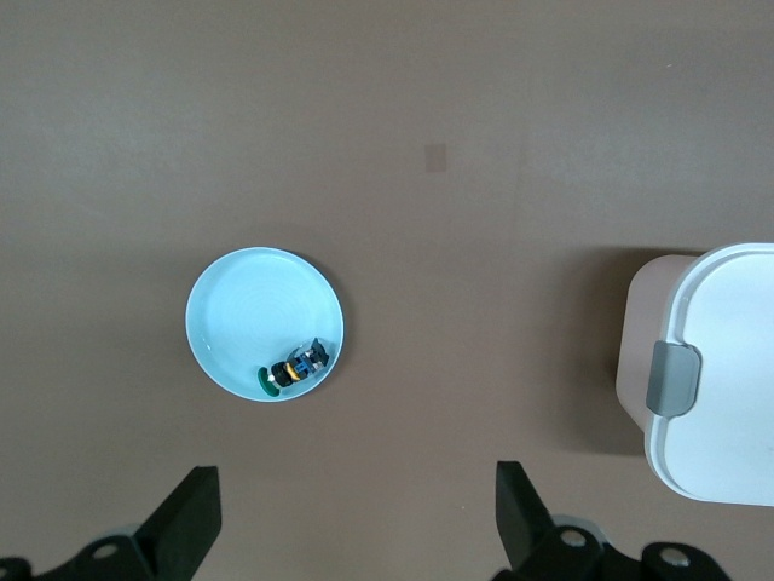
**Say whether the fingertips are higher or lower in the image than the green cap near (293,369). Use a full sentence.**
The fingertips are lower in the image.

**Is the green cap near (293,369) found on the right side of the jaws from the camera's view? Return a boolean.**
False

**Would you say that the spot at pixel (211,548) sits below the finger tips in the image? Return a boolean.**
True.

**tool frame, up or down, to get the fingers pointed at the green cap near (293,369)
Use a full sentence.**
For pointing at the green cap near (293,369), the required vertical shift in the gripper frame is down.

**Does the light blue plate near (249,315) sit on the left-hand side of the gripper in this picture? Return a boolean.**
True

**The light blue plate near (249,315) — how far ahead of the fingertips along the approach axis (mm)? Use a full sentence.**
The remaining forward travel before the fingers are even with the light blue plate near (249,315) is 394 millimetres.

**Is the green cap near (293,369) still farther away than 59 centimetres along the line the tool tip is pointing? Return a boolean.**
False

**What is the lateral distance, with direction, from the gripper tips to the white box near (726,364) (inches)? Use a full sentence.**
The arm's lateral step to align the jaws with the white box near (726,364) is 11.4 inches to the right.

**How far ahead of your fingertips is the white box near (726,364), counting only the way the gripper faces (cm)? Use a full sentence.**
The remaining forward travel before the fingers are even with the white box near (726,364) is 22.3 centimetres.

